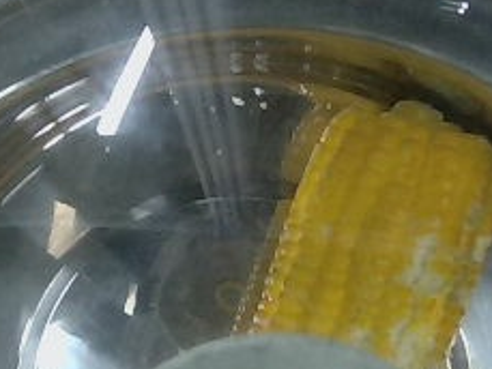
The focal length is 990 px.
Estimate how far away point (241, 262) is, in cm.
29.1
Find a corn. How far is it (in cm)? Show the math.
Position in the image: (394, 217)
Opposite edges: (293, 199), (479, 272)
Apparent size = √((479 - 293)² + (272 - 199)²) = 200 px
Real size ≈ 5.0 cm
Distance = focal length · real size / apparent size = 990 · 5.0 / 200 = 24.8 cm
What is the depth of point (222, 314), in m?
0.29
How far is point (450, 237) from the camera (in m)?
0.24
